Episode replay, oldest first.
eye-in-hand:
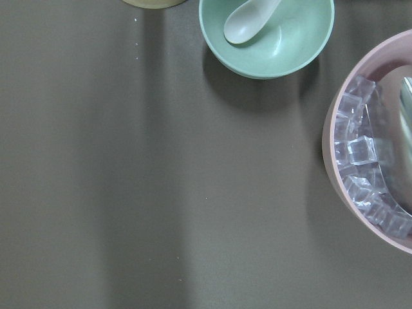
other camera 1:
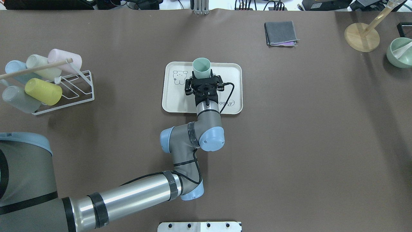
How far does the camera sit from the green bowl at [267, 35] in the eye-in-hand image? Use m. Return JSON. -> {"value_m": 0.349}
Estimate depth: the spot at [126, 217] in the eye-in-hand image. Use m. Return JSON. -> {"value_m": 0.342}
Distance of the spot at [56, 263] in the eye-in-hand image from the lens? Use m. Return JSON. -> {"value_m": 0.339}
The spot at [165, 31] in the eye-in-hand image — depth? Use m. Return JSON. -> {"value_m": 0.355}
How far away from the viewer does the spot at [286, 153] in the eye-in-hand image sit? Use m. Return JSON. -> {"value_m": 0.345}
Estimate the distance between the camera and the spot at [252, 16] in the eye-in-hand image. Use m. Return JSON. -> {"value_m": 0.340}
